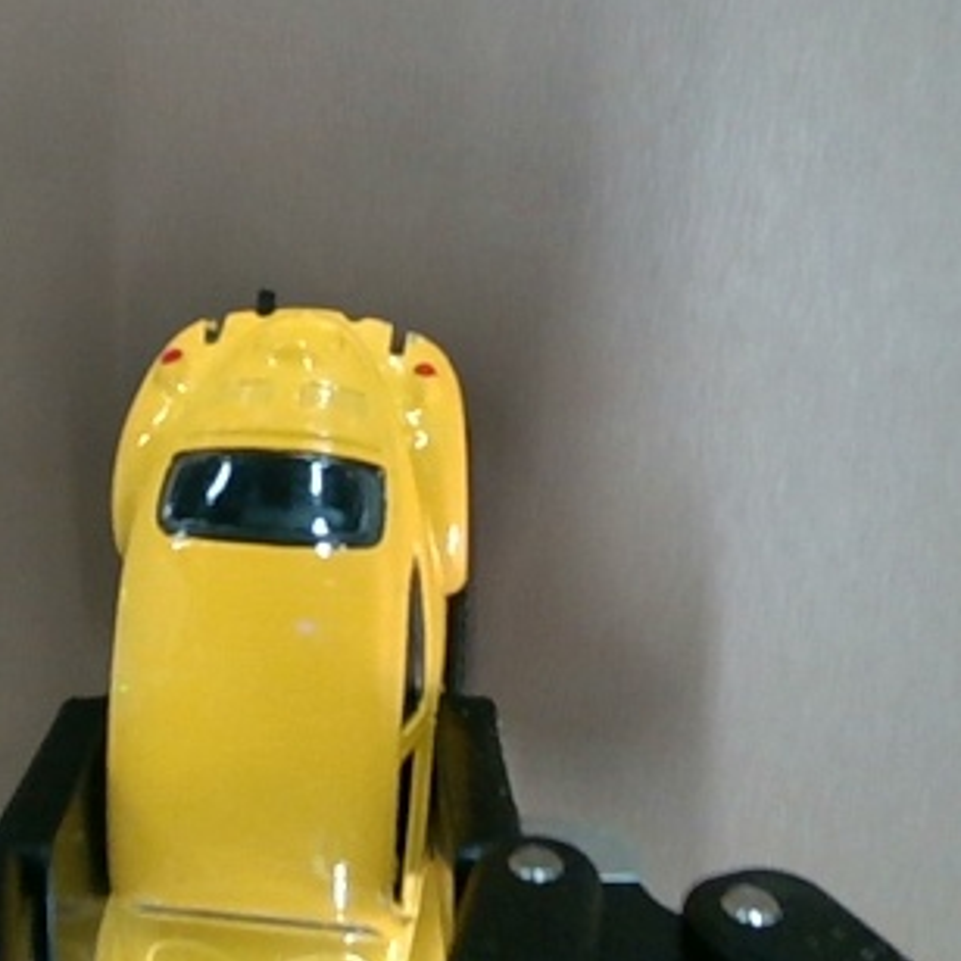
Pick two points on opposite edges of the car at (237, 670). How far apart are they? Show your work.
True size ≈ 3.9 cm
Endpoints: (112, 666), (443, 679)
Apparent size = √((443 − 112)² + (679 − 666)²) = 331 px
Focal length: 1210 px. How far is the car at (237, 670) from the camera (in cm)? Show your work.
Distance from the camera = focal length × true size ÷ apparent size = 1210 × 3.9 ÷ 331 = 14.3 cm
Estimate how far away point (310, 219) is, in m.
0.167
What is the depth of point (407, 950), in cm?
13.7
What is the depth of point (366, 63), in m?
0.166
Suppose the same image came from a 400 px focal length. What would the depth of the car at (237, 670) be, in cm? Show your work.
Distance from the camera = focal length × true size ÷ apparent size = 400 × 3.9 ÷ 331 = 4.7 cm
